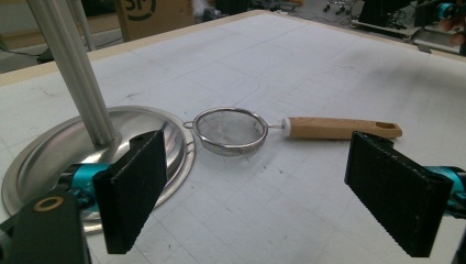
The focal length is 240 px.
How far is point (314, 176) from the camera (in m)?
0.203
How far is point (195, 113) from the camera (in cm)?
26.4
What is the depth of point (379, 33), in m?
2.693
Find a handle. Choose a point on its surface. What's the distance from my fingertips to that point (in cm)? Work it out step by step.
Where the fingertips would meet: pixel (253, 147), depth ~ 11.4 cm
Handle: pixel (303, 128), depth ~ 22.8 cm
Ahead = object depth - fingertip depth = 22.8 - 11.4 = 11.4 cm
Right of the fingertips ~ 5.8 cm
Down from the fingertips ~ -1.1 cm
Straight-line distance = sqrt(ahead**2 + right**2 + down**2) = sqrt(11.4**2 + 5.8**2 + (-1.1)**2) = 12.8 cm
